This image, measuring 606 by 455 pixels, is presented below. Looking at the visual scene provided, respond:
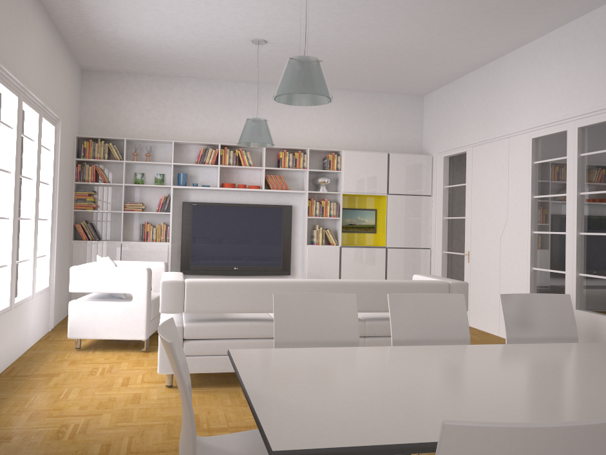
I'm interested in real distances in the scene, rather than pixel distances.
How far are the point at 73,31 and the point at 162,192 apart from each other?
263 cm

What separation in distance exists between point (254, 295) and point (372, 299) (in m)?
1.00

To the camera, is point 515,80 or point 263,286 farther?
point 515,80

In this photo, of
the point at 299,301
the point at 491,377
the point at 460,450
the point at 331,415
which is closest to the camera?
the point at 460,450

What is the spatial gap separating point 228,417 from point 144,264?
3131mm

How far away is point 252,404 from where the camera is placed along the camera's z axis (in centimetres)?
185

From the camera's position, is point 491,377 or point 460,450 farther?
point 491,377

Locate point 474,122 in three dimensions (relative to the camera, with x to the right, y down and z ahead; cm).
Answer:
(235, -144, 782)

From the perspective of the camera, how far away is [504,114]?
710 centimetres

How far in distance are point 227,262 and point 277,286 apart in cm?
403

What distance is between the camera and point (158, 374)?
4.90 metres

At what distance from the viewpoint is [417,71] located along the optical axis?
26.0ft

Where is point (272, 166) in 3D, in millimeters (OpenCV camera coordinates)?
(-468, -940, 8781)

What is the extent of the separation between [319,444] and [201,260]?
23.4 feet

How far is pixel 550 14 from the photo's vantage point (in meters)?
5.74

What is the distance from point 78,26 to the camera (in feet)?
20.9

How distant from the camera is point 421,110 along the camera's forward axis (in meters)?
9.41

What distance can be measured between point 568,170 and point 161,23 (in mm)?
4634

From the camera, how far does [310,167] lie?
29.2 feet

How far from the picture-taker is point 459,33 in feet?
20.9

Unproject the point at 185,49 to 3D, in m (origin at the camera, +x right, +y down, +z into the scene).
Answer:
(-1.49, -2.26, 7.17)

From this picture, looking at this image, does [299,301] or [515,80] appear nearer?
[299,301]

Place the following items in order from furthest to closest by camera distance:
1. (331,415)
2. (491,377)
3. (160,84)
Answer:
(160,84) → (491,377) → (331,415)
